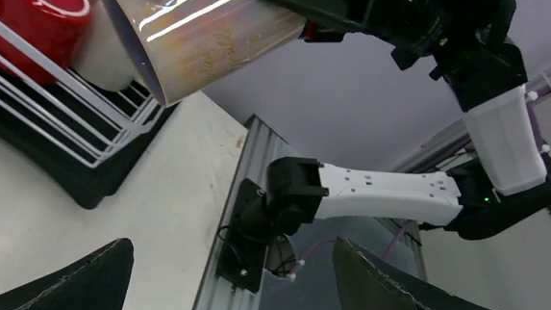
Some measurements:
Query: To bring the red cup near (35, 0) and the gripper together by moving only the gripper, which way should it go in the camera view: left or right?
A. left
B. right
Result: A
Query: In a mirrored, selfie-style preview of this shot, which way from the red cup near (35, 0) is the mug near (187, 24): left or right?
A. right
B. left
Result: B
